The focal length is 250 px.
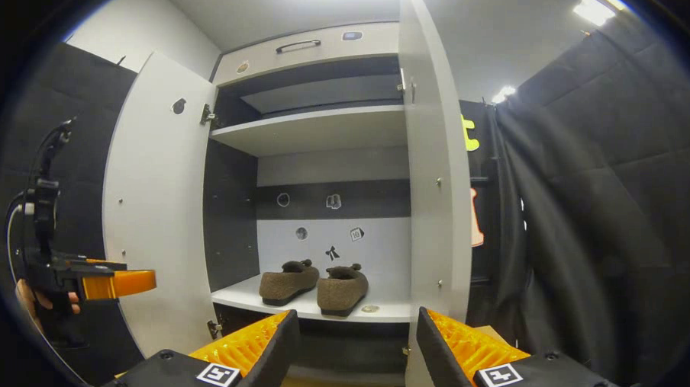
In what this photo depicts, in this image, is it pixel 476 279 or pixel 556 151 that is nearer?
pixel 556 151

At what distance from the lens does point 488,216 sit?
96.6cm

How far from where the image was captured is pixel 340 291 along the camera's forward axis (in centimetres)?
40.4

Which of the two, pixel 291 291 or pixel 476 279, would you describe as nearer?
pixel 291 291

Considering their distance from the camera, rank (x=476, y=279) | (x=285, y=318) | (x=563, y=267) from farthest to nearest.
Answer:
(x=476, y=279) > (x=563, y=267) > (x=285, y=318)

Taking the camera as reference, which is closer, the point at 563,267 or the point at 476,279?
the point at 563,267

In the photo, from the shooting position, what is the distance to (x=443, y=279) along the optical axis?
16.7 centimetres

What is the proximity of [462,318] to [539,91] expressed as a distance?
3.634 ft

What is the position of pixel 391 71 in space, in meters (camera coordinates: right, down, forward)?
(0.105, -0.337, 0.515)

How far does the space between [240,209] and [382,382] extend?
2.061 feet

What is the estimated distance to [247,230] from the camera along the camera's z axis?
0.698 meters

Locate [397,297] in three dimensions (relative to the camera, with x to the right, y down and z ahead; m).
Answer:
(0.115, 0.263, 0.489)

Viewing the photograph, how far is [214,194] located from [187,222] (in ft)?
0.414

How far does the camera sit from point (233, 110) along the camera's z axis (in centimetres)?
61.3

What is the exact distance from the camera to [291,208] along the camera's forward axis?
2.423ft

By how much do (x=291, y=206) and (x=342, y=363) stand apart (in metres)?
0.524

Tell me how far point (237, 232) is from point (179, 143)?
1.096ft

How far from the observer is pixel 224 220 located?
0.584 m

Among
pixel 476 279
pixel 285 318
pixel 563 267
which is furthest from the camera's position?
pixel 476 279

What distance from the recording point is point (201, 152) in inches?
19.91

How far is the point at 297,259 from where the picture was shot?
71.5cm

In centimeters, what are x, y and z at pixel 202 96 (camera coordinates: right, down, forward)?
(-35.5, -28.1, 48.4)

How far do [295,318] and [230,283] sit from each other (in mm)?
546
